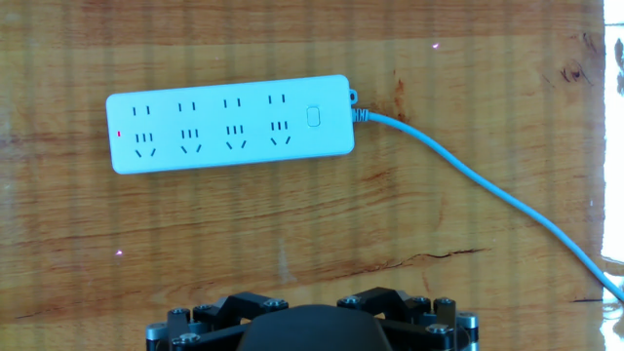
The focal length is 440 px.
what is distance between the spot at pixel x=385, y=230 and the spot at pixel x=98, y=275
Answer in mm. distance from the spot at pixel x=385, y=230 to the spot at pixel x=98, y=275 is roughly 290 mm
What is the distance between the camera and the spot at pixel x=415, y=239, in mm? The depth of the spot at pixel x=415, y=239 is 447 mm.
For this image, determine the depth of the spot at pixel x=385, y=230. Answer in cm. The spot at pixel x=385, y=230 has a depth from the camera of 44.6 cm.
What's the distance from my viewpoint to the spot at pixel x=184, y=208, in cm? The camera is separated from the spot at pixel x=184, y=208 by 44.1 cm.
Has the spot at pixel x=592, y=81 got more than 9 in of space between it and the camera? Yes.
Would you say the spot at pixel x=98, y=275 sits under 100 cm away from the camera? Yes.
